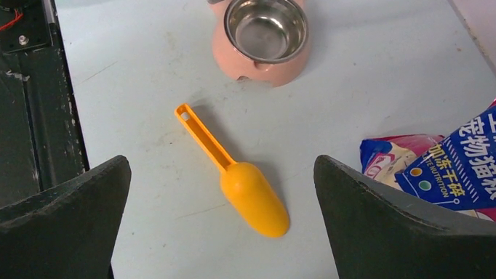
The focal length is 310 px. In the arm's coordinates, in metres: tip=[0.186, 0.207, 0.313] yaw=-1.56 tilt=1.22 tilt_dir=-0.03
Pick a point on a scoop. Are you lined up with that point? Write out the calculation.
Scoop: pixel (247, 190)
Spot straight below the gripper: (201, 209)
Error right in the picture: about 0.060 m
Error up in the picture: about 0.021 m
Picture right, in the arm's axes = (cos(yaw), sin(yaw)) = (cos(-1.56), sin(-1.56)) = (0.011, -1.000)
Picture up, in the arm's axes = (-sin(yaw), cos(yaw)) = (1.000, 0.011)
Move = error right * picture right + error up * picture up = 0.060 * (0.011, -1.000) + 0.021 * (1.000, 0.011) = (0.022, -0.060) m
Target = tip + move = (0.186, 0.207) + (0.022, -0.060) = (0.208, 0.147) m
Distance to move = sqrt(0.022^2 + (-0.060)^2) = 0.064 m
Lined up (within 0.02 m)? 0.064 >= 0.02, so no
